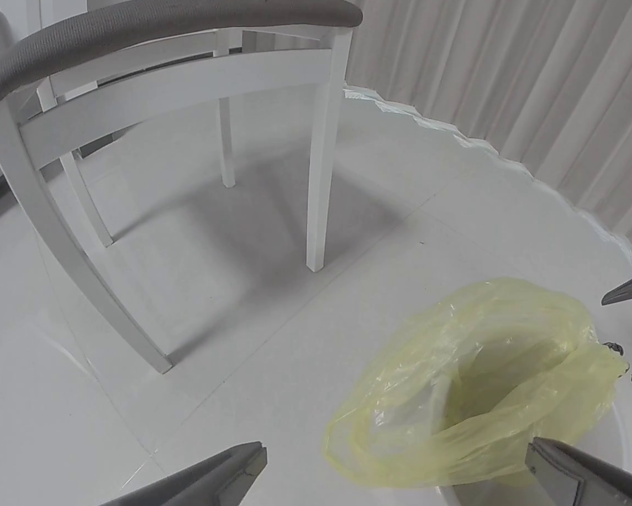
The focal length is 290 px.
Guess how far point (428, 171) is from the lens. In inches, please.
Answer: 36.6 inches
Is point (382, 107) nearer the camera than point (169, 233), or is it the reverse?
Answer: Point (169, 233)
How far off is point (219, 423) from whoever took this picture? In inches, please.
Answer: 14.9 inches
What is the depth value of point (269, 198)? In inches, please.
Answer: 29.6 inches
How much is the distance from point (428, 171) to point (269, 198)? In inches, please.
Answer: 21.5 inches
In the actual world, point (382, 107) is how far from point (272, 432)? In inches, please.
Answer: 57.5 inches
